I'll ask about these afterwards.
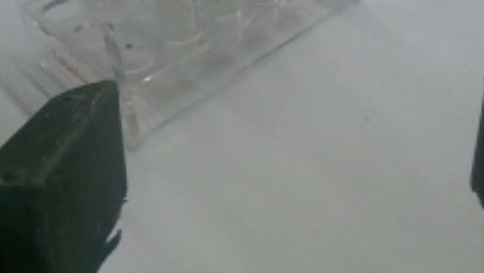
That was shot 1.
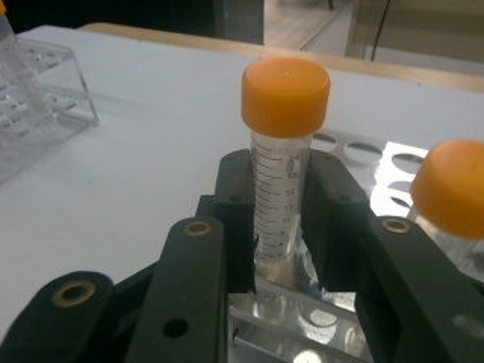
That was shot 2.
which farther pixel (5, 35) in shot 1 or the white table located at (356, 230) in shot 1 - Pixel (5, 35) in shot 1.
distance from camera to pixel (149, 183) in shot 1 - 21.1 centimetres.
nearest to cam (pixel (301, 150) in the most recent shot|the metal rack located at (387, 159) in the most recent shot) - Pixel (301, 150) in the most recent shot.
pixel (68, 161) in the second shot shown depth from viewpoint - 28.6 centimetres.
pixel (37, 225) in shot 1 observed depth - 7.2 centimetres.
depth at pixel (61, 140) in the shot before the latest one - 8.1 centimetres.
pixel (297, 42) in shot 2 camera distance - 244.6 centimetres.
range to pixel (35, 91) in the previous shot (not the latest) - 24.8 centimetres.
